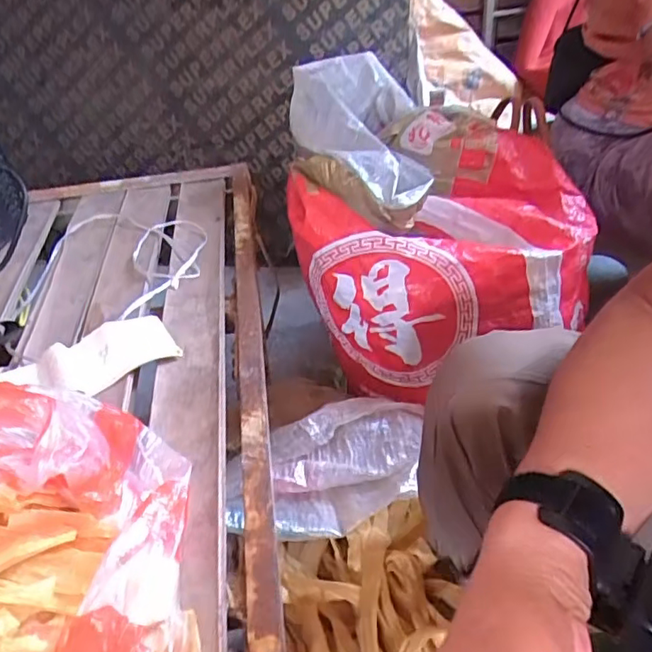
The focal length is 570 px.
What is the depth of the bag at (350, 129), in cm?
66.6
